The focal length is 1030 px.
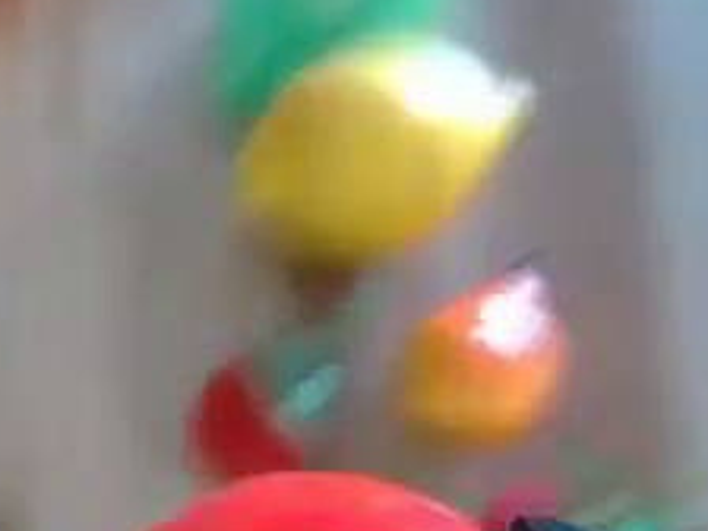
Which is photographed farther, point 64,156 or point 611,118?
point 611,118

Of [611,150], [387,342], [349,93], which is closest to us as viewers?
[349,93]

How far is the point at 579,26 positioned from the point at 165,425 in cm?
14.2

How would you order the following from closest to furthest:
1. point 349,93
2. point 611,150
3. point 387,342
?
1. point 349,93
2. point 387,342
3. point 611,150

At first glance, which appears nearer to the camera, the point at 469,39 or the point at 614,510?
the point at 614,510

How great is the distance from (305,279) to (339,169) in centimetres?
3.4

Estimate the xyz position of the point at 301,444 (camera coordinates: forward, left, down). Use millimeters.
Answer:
(217, 11, 38)

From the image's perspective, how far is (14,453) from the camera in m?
0.211

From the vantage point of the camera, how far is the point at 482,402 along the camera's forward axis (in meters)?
0.213

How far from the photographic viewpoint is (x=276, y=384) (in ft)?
0.703

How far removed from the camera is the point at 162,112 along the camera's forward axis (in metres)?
0.245

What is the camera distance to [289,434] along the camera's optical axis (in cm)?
21.3

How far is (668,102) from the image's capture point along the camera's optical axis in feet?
0.879

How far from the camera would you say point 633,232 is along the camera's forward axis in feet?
0.835

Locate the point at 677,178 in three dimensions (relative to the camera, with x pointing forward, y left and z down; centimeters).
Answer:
(26.1, -7.5, -1.9)

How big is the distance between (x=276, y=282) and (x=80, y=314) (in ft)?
0.148

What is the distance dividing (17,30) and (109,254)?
0.063 m

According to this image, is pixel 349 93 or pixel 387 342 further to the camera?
pixel 387 342

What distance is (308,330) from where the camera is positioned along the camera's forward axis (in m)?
0.232

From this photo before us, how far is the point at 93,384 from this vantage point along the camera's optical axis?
21.9 centimetres

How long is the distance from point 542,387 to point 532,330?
12 millimetres

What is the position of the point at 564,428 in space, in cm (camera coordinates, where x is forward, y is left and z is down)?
(23.5, -4.6, 3.7)

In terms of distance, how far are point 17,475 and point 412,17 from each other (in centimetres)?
13.3
